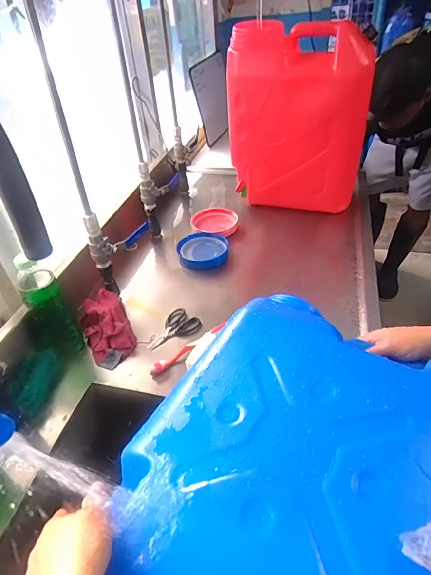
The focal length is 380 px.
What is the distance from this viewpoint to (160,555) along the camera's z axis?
310 millimetres

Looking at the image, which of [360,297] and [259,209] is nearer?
[360,297]

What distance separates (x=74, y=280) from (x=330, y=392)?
0.58 meters

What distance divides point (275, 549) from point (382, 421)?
0.15 meters

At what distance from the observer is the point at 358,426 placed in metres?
0.37

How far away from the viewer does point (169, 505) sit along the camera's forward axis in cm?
33.9

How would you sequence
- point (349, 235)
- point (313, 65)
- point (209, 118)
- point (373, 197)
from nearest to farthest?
point (313, 65) → point (349, 235) → point (209, 118) → point (373, 197)

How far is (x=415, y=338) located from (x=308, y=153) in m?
0.58

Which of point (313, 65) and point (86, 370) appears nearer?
point (86, 370)

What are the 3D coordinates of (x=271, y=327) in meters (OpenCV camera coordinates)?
(0.070, 0.051, 0.483)

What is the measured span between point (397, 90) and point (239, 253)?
67.4 centimetres

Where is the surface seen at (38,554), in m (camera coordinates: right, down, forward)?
(-0.145, 0.219, 0.314)

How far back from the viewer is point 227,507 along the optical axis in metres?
0.33

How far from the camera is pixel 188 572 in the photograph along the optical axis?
0.30m

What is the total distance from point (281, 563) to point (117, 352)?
46.3 centimetres

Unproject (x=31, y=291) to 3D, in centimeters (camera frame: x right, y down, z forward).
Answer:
(-29.1, 0.7, 60.3)

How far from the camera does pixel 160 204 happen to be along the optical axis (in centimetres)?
130.4

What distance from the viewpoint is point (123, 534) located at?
1.078ft

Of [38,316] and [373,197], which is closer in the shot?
[38,316]

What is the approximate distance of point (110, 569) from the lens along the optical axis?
1.022 feet

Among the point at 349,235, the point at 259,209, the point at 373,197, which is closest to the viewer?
the point at 349,235

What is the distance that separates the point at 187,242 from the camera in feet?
2.98

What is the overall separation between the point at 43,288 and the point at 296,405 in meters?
0.44
